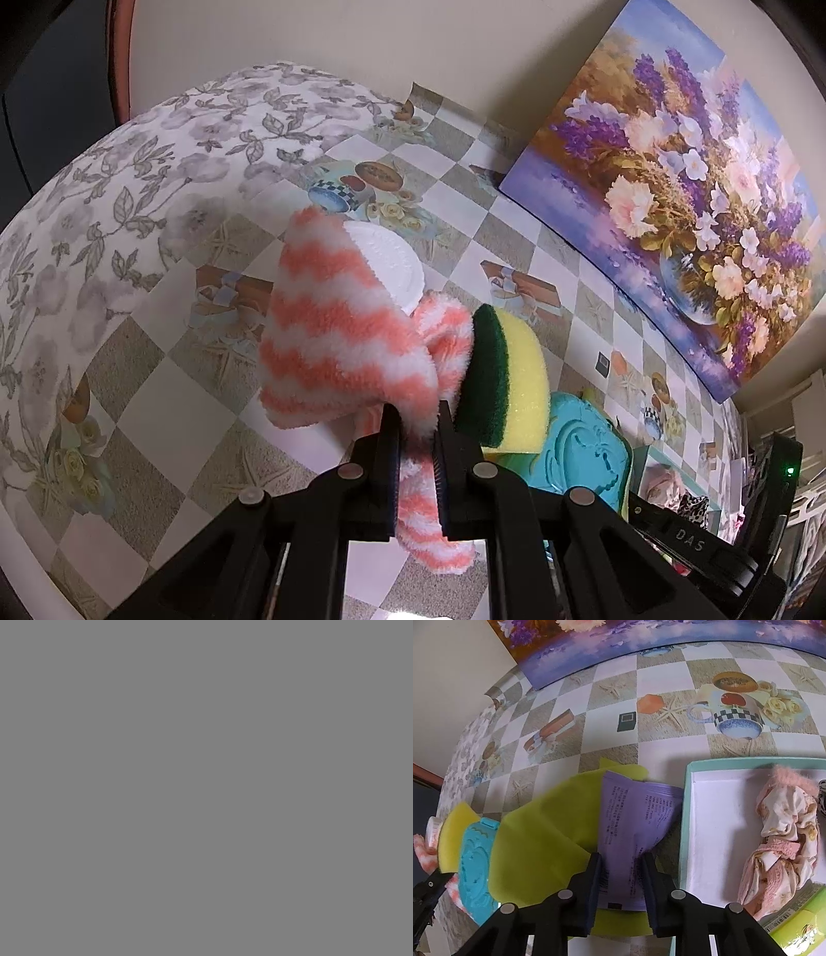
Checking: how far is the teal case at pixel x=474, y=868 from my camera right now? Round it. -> 4 inches
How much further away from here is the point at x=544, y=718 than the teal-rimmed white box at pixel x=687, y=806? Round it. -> 6 inches
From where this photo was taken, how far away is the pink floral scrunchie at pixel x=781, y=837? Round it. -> 3 inches
